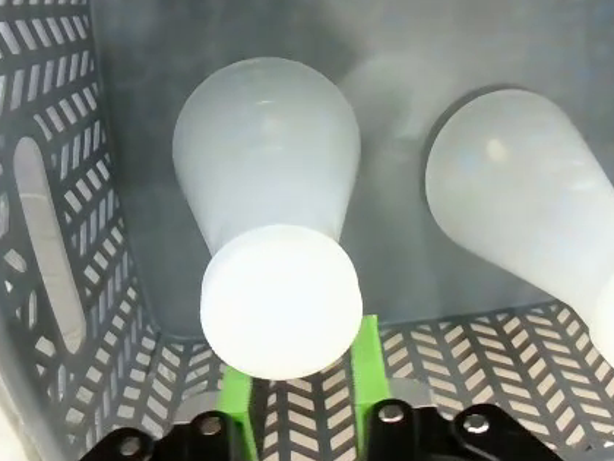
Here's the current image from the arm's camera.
The estimated depth of the point at (111, 286) from the camera is 23.3 centimetres.
Along the camera's viewing axis, the point at (467, 62) is 23.4 centimetres out.
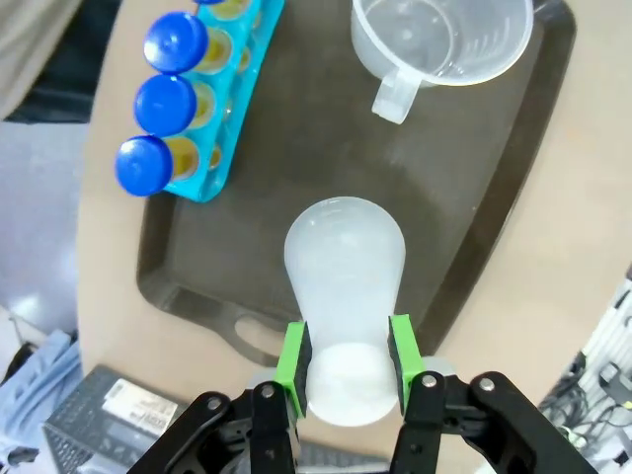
The estimated depth of the point at (355, 380) from the camera is 12.4 centimetres.
Along the camera's viewing axis, the point at (476, 278) is 28.3 centimetres out.
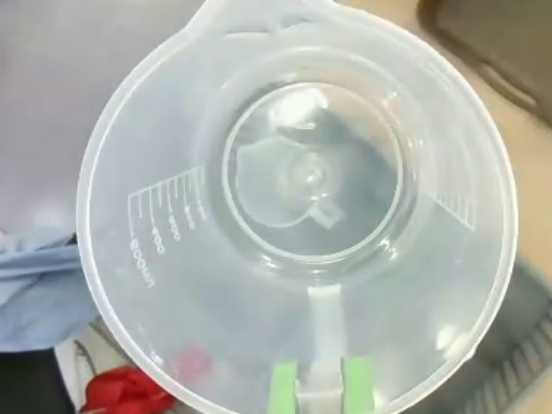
The estimated depth of the point at (119, 303) from the camera is 11.4 centimetres.
Along the camera's viewing axis, the point at (551, 31) is 56.9 centimetres out.
